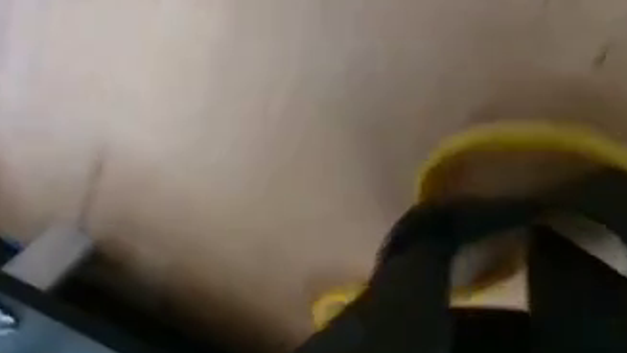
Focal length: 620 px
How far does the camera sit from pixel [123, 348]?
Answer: 15 cm
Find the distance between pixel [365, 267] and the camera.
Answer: 13 cm
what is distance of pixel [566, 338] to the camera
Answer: 8 cm
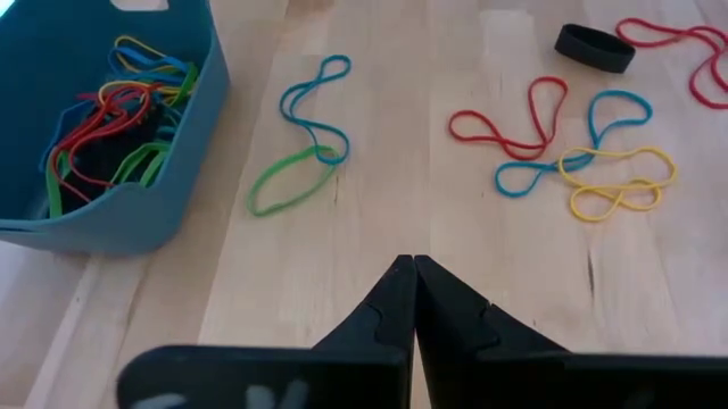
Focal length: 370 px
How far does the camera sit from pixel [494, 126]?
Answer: 28 cm
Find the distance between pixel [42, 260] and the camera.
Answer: 25 cm
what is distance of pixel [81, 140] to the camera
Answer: 26 cm
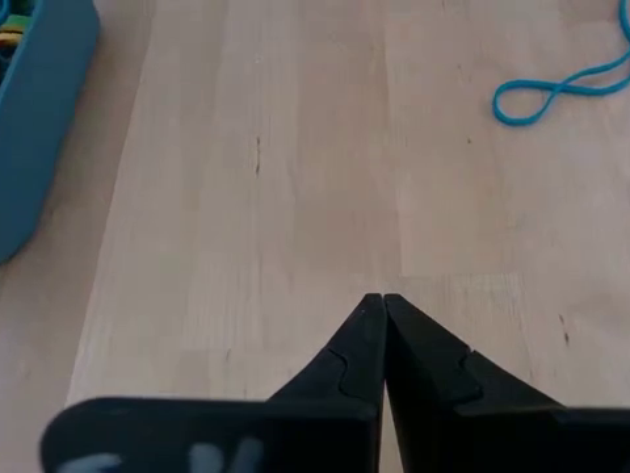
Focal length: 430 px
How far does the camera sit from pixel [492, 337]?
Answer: 16 cm
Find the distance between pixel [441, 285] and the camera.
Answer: 17 cm
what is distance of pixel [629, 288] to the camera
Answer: 16 cm
